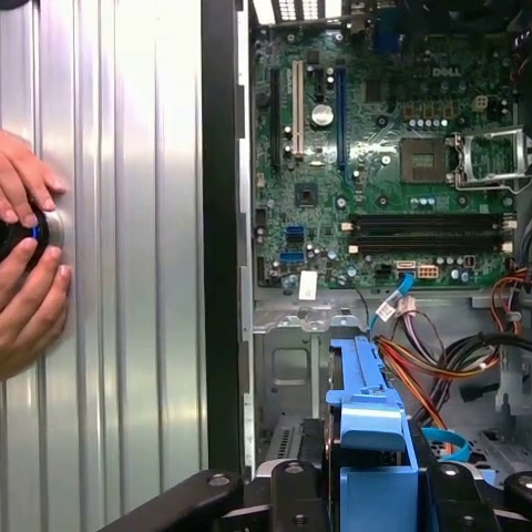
width of the square chip at pixel (422,155) in scene - 4 cm
sensor-to-square chip at pixel (422,155) distance - 41 cm
